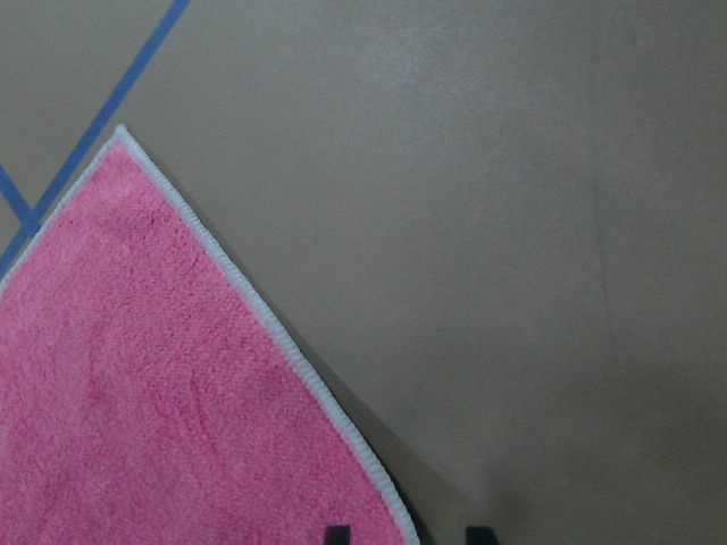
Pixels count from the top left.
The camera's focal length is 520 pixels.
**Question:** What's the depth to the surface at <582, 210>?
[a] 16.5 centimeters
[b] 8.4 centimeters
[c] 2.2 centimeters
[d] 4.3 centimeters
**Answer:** a

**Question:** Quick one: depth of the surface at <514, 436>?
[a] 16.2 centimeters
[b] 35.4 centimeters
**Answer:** a

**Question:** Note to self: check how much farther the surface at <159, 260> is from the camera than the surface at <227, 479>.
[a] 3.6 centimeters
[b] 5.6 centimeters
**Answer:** a

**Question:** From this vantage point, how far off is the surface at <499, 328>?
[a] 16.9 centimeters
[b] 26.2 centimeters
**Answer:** a

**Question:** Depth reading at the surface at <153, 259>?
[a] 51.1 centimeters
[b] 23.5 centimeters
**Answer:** b

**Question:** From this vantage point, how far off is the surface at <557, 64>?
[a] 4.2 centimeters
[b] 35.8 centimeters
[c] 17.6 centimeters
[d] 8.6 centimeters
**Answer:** c

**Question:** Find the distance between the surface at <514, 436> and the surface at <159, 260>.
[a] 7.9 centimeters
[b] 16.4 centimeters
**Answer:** b

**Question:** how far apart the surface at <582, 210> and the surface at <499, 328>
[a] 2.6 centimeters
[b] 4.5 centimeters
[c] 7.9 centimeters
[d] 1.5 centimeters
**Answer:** b

